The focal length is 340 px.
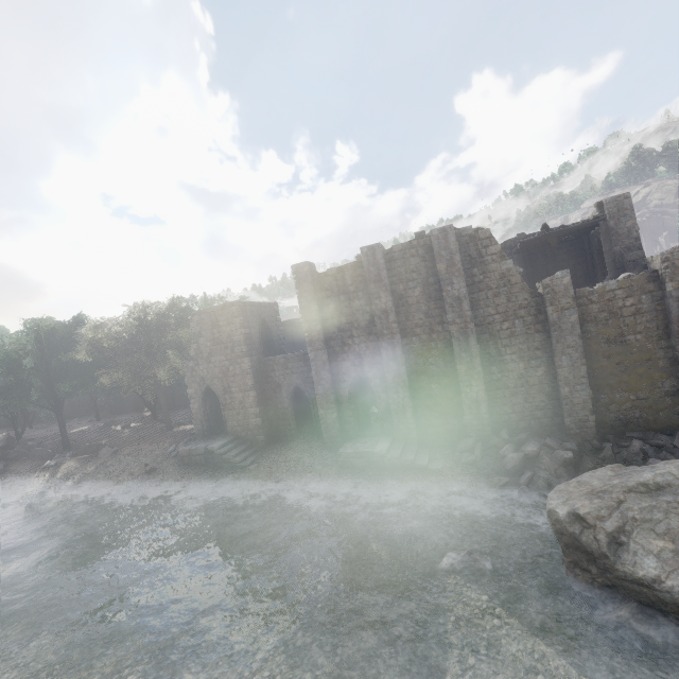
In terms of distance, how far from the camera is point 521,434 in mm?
18469

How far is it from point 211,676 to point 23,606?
33.1 feet

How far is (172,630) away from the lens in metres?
11.6

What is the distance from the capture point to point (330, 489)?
18938 mm

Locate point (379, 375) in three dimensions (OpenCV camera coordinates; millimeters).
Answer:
(2554, 2282, 21797)

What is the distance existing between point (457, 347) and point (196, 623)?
17.0 metres

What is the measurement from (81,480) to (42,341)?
43.3ft

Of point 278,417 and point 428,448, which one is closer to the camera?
point 428,448

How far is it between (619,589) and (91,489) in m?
28.7

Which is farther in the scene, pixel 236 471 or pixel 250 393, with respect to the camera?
pixel 250 393

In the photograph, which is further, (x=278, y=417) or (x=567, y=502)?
(x=278, y=417)

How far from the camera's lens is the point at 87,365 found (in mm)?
31281

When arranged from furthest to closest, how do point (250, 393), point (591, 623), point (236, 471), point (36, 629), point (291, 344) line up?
point (291, 344)
point (250, 393)
point (236, 471)
point (36, 629)
point (591, 623)

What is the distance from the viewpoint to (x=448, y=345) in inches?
795

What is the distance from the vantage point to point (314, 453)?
22.8 meters

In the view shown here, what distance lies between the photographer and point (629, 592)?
9422mm

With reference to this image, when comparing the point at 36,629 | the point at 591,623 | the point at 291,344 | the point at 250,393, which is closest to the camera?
the point at 591,623

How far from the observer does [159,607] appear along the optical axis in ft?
41.9

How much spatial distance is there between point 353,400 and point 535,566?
12862 mm

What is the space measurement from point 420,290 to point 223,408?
661 inches

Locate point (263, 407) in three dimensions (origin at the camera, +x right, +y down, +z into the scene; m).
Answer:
(-5.68, 5.12, 25.41)

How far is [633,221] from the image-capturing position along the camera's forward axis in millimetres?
20219

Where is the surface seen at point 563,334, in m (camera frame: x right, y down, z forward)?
(11.78, -0.25, 17.83)
